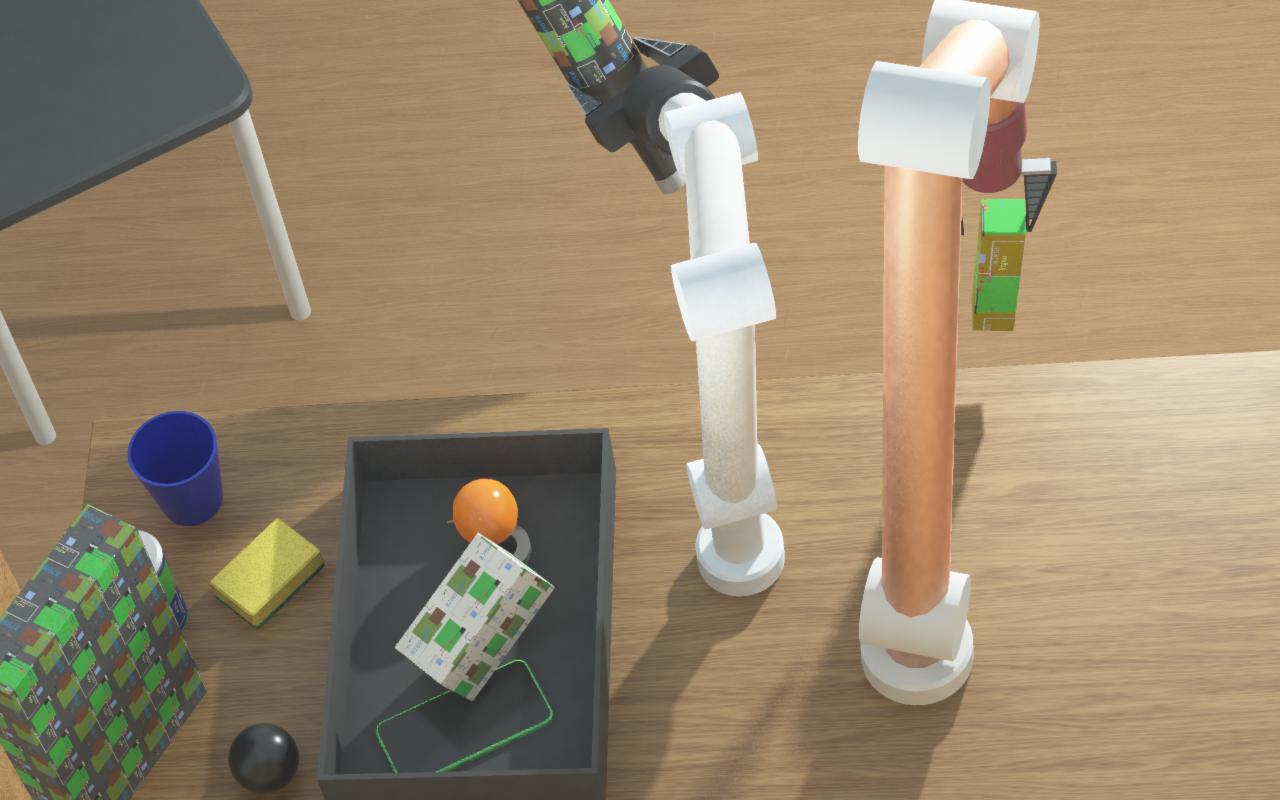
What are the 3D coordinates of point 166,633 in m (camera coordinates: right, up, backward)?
(-0.442, -0.218, -2.888)

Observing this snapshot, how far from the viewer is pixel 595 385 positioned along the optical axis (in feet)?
13.423

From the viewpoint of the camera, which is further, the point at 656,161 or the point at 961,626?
the point at 656,161

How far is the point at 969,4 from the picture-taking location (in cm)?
269.8

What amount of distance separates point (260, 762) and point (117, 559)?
0.264 metres

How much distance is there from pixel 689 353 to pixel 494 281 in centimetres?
29.8

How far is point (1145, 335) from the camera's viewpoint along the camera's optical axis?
13.294ft

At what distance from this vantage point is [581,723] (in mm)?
2946

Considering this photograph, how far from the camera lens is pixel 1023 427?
10.140ft

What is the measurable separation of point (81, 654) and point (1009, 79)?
3.162ft

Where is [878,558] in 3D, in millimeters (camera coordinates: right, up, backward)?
(223, -148, -2889)

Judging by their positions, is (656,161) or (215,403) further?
(215,403)

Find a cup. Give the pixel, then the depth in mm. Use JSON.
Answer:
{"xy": [179, 466], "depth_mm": 3138}

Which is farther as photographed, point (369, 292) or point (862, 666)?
point (369, 292)

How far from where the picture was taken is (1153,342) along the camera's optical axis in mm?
4044

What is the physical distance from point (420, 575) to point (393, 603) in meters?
0.040

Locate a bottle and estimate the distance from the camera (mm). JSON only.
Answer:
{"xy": [598, 62], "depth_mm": 3031}

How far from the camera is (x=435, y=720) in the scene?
2954mm

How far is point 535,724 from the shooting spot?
2.941 metres
